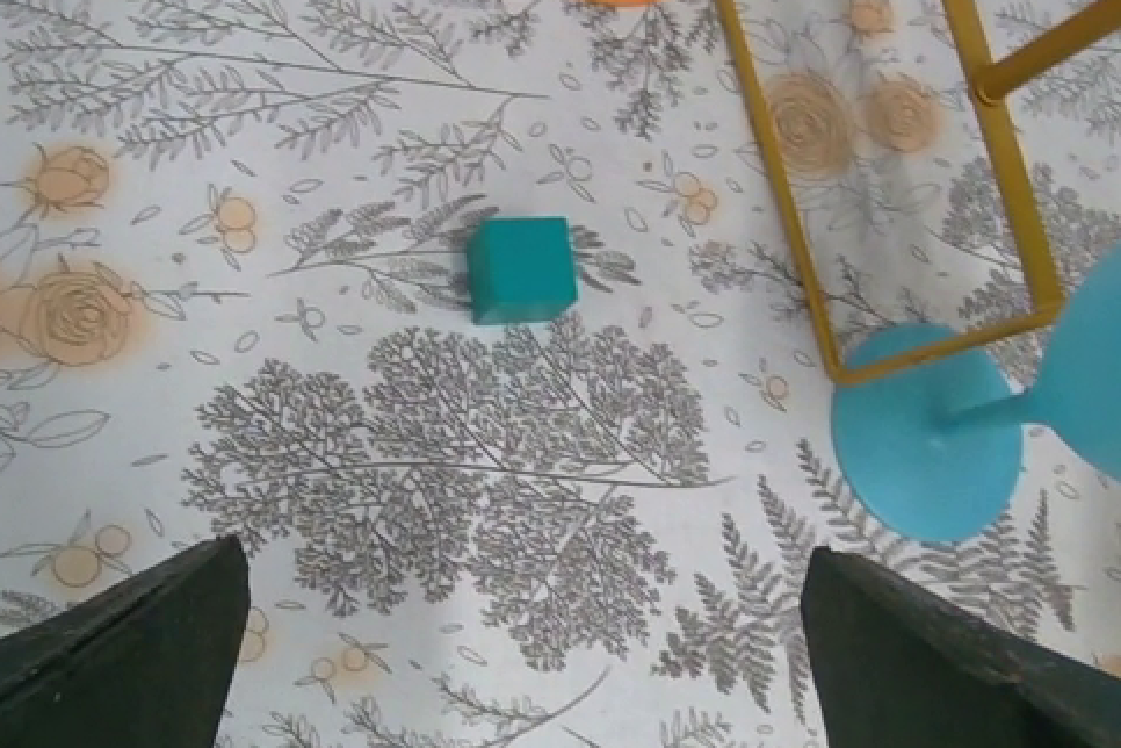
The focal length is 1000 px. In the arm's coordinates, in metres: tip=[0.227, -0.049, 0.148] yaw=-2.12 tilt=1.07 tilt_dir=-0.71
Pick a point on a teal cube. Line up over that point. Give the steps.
Teal cube: pixel (516, 268)
Going straight down, the gripper lands at: (391, 598)
Offset right in the image ≈ 0.030 m
Offset up in the image ≈ 0.091 m
Image right, in the arm's axes = (cos(yaw), sin(yaw)) = (cos(-2.12), sin(-2.12)) = (-0.522, -0.853)
Image up, in the arm's axes = (-sin(yaw), cos(yaw)) = (0.853, -0.522)
Move = offset right · image right + offset up · image up = 0.030 · (-0.522, -0.853) + 0.091 · (0.853, -0.522) = (0.062, -0.073) m
Target = tip + move = (0.227, -0.049) + (0.062, -0.073) = (0.289, -0.122) m
Distance to move = √(0.062² + (-0.073)²) = 0.096 m
Lined up before the move (within 0.02 m)? 0.096 ≥ 0.02, so no
